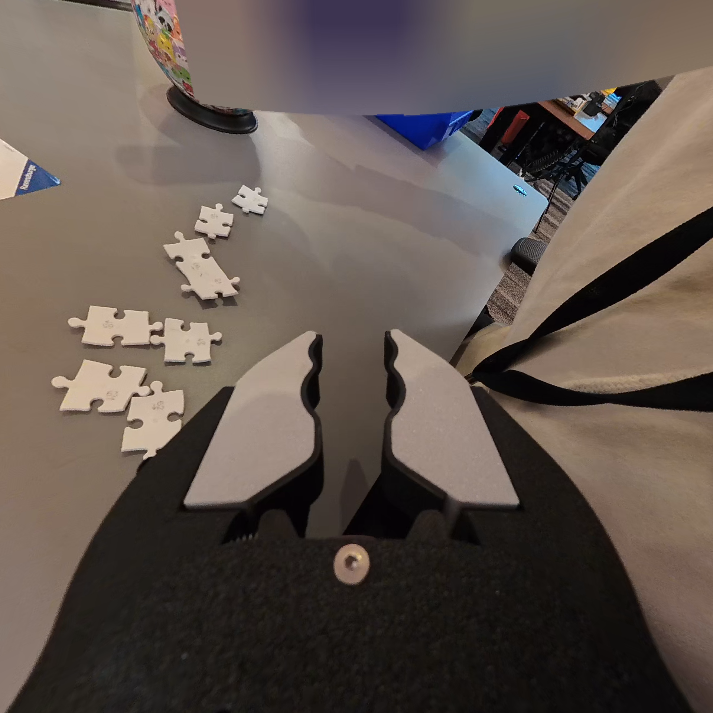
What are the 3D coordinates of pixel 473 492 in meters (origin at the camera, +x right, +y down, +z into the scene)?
(0.025, 0.029, 0.064)

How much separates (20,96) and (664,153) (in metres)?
0.447

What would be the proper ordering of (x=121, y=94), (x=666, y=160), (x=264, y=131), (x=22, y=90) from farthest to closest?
(x=264, y=131), (x=121, y=94), (x=22, y=90), (x=666, y=160)

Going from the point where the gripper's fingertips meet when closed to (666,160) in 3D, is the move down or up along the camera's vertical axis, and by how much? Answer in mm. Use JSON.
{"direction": "up", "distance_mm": 90}

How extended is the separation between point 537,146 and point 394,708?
331.1cm

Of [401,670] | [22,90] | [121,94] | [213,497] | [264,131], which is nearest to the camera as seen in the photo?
[401,670]

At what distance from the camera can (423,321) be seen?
0.282m

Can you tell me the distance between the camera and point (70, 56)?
0.945ft

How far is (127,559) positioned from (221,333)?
16.1 centimetres

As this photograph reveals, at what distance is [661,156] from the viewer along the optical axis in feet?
0.514

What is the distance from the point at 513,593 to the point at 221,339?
193 millimetres

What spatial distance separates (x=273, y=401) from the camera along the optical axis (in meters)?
0.087

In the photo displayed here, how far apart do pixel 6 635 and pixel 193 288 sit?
17.4 centimetres

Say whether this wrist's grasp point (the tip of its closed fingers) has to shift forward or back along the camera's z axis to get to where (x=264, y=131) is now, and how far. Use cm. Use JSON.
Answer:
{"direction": "forward", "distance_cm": 20.9}

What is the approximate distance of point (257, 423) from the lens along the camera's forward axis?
80mm

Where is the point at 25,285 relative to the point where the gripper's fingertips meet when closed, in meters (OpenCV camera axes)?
(-0.184, -0.030, 0.025)

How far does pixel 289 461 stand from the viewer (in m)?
0.070

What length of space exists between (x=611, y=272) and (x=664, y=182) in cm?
4.9

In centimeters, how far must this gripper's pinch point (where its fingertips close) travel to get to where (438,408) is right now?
6.7

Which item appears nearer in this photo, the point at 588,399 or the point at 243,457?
the point at 243,457

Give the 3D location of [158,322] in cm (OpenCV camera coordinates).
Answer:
(-12.0, -2.0, 18.1)

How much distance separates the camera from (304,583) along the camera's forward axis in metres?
0.047

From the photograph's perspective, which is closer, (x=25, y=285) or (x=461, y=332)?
(x=25, y=285)

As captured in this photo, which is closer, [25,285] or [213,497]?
[213,497]

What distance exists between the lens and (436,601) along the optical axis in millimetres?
45

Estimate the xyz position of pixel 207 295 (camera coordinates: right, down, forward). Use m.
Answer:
(-0.100, -0.041, 0.201)

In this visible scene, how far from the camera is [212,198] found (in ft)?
0.856
